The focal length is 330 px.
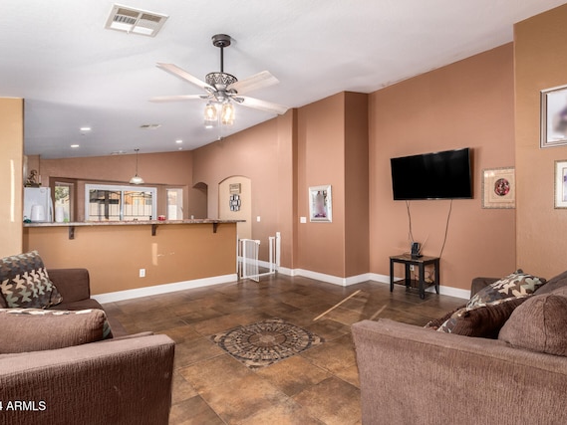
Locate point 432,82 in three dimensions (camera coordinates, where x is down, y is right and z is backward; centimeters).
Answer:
(-189, 216, -465)

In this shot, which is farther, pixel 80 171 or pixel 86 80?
pixel 80 171

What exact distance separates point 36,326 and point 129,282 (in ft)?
12.5

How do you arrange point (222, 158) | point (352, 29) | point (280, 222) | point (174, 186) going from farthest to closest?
point (174, 186) → point (222, 158) → point (280, 222) → point (352, 29)

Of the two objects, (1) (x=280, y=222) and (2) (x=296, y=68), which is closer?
(2) (x=296, y=68)

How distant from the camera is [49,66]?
3661 mm

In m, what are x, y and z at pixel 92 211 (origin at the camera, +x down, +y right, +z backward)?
(-0.03, -5.50, -9.59)

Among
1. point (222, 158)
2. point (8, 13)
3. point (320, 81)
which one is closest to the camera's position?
point (8, 13)

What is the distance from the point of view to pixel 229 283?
18.1 feet

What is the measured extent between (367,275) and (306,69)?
11.3ft

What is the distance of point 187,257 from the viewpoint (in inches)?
206

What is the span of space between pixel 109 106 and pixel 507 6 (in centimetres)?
532

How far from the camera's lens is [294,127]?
6.22 meters

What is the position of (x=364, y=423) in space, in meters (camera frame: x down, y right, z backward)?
(0.91, 0.35, -1.39)

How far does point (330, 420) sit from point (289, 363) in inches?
29.5

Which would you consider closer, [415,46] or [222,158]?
[415,46]

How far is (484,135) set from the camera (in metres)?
4.13

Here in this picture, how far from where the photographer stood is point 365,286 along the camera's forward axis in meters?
5.22

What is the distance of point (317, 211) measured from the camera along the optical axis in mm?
5831

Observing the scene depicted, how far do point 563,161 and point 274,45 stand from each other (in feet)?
10.1

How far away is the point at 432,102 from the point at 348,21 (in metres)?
2.17

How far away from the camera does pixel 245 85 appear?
3.31 m

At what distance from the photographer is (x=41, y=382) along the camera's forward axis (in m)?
0.99
